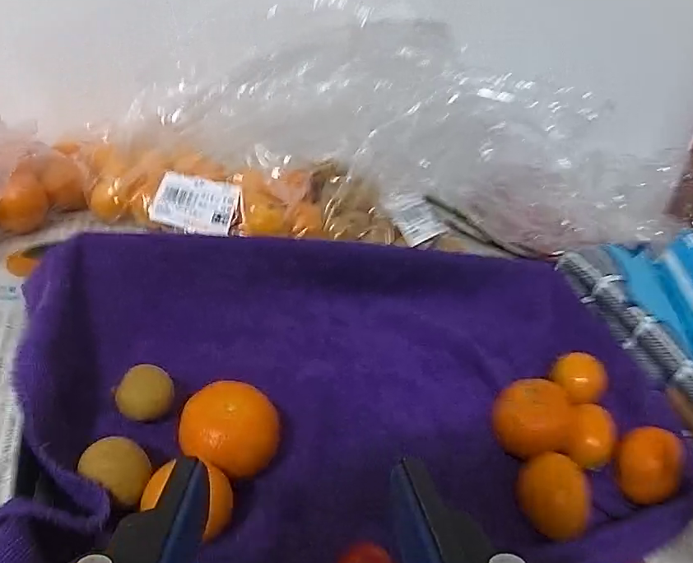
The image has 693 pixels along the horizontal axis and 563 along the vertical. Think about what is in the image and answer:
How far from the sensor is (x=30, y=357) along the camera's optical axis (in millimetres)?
175

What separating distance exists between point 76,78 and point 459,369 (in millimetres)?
356

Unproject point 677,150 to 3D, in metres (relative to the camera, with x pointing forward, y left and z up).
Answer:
(0.569, -0.454, 0.191)

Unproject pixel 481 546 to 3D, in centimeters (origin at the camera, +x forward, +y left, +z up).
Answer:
(7.9, -2.5, -4.6)

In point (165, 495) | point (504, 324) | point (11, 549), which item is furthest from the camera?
point (504, 324)

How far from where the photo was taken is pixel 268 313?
28.0cm

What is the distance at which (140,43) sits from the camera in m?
0.343

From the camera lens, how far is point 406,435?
0.233m

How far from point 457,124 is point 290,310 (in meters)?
0.243

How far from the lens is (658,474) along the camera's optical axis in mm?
212

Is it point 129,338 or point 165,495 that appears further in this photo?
point 129,338

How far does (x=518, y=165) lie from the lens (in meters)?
0.453

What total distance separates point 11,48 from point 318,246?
0.979 feet

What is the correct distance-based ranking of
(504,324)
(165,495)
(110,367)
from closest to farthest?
(165,495), (110,367), (504,324)

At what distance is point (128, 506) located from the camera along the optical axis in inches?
6.12

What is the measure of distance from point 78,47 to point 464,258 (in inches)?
13.11

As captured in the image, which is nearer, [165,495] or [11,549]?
[165,495]

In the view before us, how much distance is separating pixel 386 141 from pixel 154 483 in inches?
12.52

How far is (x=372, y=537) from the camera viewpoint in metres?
0.184

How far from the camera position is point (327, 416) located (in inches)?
9.07

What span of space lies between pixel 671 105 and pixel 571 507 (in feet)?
1.864

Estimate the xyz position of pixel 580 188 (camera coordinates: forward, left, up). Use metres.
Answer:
(0.480, -0.243, 0.100)

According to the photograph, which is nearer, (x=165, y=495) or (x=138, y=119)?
(x=165, y=495)
